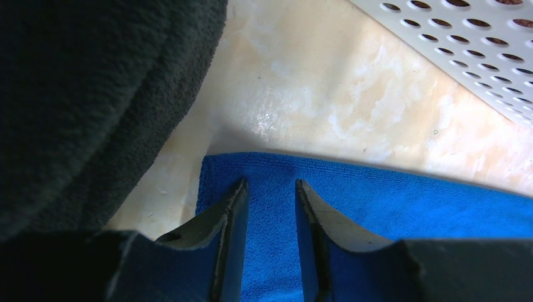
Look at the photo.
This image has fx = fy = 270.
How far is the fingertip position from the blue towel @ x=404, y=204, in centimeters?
approximately 11.6 centimeters

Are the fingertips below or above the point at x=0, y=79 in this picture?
below

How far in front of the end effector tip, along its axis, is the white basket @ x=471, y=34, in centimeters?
approximately 2.4 centimeters

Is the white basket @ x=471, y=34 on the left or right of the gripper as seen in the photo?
right

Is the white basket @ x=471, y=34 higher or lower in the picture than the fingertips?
higher

